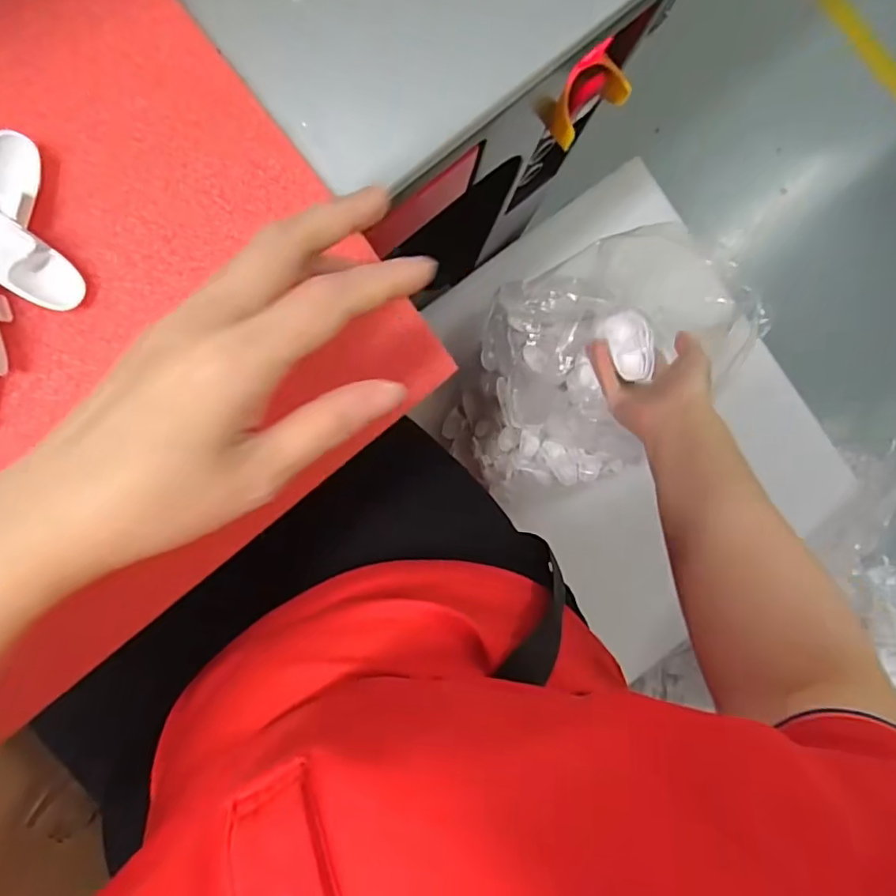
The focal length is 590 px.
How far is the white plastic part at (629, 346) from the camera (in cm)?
51.8
